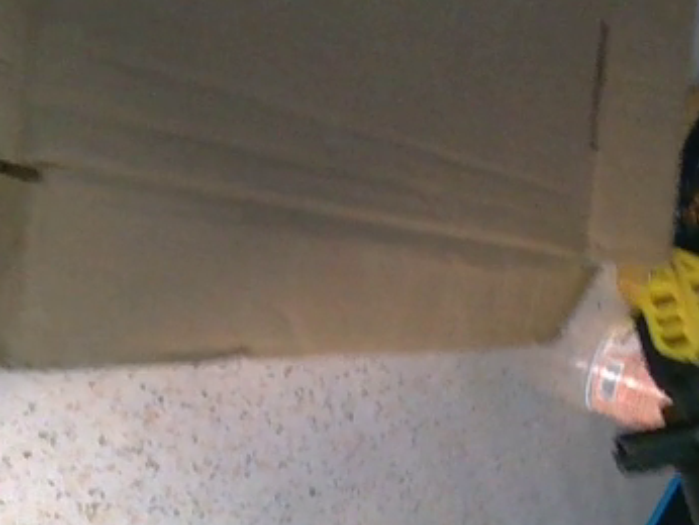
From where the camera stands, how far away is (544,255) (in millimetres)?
353

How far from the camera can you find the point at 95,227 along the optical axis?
0.617 ft

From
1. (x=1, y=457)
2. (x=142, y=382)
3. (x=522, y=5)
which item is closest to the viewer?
(x=1, y=457)

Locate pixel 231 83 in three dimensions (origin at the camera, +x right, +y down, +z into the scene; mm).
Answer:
(-33, -49, 218)

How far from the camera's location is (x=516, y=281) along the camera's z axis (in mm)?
340

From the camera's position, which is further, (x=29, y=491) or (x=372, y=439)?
(x=372, y=439)

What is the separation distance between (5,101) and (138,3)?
1.81 inches

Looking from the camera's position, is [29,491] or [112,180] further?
[29,491]

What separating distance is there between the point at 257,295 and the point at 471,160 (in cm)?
11.2

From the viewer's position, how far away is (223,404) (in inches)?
10.96

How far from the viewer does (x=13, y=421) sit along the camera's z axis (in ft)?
0.696

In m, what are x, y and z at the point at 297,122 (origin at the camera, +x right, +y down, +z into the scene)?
(-0.016, -0.042, 0.237)

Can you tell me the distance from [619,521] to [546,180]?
1.623 feet

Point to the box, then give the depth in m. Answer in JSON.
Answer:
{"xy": [239, 97], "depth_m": 0.220}

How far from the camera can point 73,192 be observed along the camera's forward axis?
0.182 metres

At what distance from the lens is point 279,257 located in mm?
238

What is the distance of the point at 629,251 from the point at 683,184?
17.1 centimetres

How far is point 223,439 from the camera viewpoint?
0.929 ft
